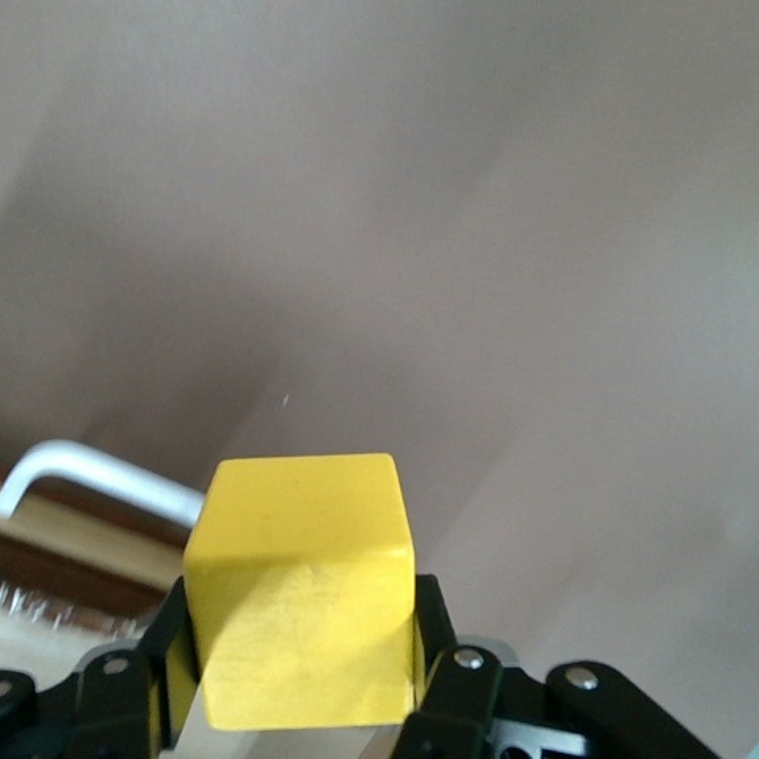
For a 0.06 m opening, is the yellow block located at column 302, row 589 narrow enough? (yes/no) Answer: yes
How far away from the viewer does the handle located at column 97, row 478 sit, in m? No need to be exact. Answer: 0.23 m
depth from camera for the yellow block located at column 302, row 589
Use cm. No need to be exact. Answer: 13 cm
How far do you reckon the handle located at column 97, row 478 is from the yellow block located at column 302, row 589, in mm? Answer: 135 mm
